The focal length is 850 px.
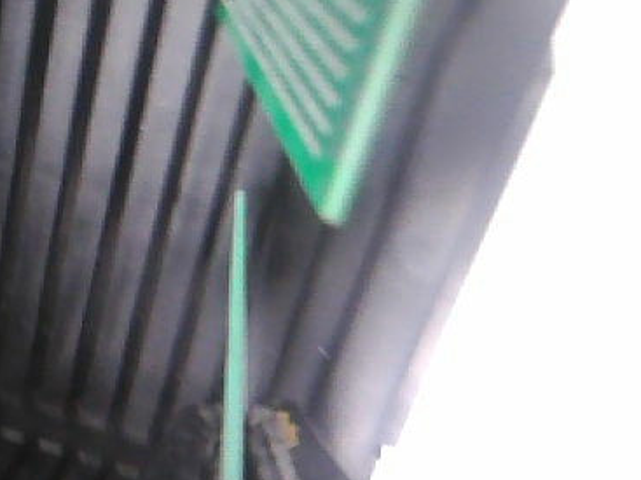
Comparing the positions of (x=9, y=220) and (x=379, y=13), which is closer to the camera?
(x=379, y=13)

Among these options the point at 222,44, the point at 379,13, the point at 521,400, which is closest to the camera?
the point at 379,13

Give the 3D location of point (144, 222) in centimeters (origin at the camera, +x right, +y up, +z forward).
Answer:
(-3.3, 0.3, 16.0)

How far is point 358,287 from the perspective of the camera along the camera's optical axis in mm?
163

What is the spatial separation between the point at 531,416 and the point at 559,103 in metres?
0.069

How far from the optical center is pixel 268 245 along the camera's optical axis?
16.0 centimetres

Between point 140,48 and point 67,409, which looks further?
point 67,409

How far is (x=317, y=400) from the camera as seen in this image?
17.3 centimetres

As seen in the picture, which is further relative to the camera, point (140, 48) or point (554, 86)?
point (554, 86)

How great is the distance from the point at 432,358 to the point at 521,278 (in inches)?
1.14

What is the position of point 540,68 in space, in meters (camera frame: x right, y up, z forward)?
(0.035, 0.027, 0.143)

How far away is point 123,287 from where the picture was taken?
16.6cm

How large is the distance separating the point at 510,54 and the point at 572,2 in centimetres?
1.1

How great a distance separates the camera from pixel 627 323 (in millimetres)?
186

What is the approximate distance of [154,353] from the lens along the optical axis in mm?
172

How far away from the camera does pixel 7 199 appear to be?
0.525 feet

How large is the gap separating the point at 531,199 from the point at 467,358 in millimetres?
37

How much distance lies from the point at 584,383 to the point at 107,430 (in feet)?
0.339

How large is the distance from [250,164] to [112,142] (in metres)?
0.026

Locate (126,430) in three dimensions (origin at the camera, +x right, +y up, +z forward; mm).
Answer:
(-42, -41, 180)

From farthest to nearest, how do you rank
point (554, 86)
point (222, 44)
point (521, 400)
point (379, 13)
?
point (521, 400) → point (554, 86) → point (222, 44) → point (379, 13)

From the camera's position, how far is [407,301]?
0.161 m

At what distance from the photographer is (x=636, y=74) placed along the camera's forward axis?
171mm
